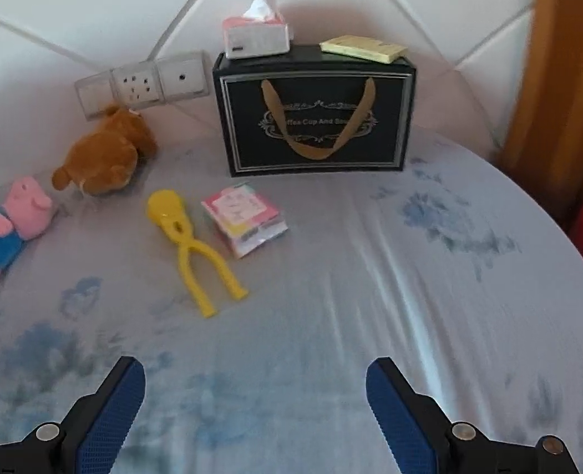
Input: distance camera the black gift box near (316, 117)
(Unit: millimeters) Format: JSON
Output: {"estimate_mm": 456}
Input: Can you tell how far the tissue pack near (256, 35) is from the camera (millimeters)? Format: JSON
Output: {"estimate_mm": 400}
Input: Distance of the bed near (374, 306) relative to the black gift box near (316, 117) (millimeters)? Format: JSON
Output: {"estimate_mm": 264}
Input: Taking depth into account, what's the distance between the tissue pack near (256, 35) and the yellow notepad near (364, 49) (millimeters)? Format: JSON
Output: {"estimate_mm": 145}
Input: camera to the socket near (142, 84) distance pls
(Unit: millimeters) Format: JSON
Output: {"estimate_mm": 526}
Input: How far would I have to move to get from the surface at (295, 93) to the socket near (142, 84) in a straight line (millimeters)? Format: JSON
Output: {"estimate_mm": 294}
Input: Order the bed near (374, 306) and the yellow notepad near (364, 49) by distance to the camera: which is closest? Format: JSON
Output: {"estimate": "bed"}
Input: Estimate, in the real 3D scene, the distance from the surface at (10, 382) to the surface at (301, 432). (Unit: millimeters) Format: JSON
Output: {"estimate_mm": 349}
